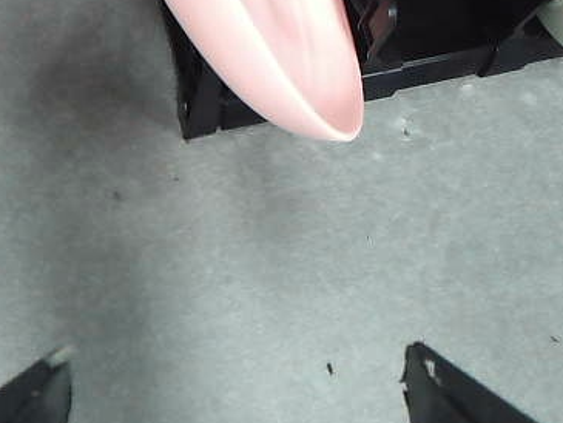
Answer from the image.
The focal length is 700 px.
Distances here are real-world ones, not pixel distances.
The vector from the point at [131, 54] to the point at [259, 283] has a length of 12.5 centimeters.
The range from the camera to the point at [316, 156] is 34.2 centimeters.
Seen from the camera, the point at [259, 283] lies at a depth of 32.2 centimeters.
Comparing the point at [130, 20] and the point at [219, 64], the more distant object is the point at [130, 20].
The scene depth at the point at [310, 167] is 34.0 centimeters.
